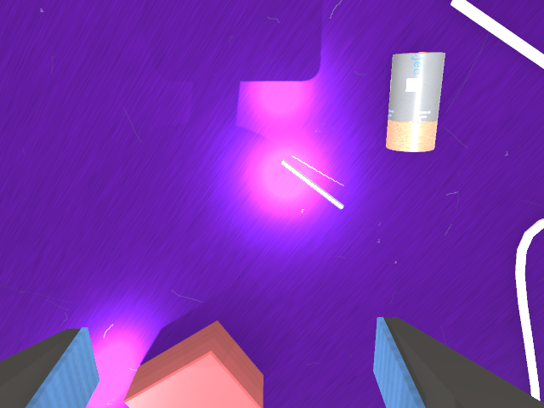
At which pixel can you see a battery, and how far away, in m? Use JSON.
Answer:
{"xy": [414, 101], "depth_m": 0.198}

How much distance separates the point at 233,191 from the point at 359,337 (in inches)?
5.46

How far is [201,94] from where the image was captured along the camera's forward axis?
0.220 meters

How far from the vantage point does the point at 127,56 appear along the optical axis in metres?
0.213

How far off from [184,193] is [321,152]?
0.289 ft

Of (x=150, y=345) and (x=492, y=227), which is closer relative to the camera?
(x=492, y=227)

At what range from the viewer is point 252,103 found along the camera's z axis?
22.2 cm

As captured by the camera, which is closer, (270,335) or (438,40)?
(438,40)

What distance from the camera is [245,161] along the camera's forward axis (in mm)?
232

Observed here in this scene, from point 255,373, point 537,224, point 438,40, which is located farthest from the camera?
point 255,373

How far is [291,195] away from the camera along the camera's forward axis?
24.0cm

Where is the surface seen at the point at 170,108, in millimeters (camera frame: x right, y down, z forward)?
(-59, -55, 222)

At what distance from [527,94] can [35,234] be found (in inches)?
12.27

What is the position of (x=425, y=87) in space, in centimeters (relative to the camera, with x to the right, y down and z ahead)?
(7.8, -5.9, 19.5)

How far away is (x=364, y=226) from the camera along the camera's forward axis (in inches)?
9.72

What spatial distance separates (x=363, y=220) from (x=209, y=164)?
10.3cm

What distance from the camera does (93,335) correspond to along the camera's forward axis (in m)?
0.271

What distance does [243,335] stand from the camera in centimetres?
27.3

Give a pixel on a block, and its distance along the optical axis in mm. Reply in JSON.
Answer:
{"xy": [198, 375], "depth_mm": 242}
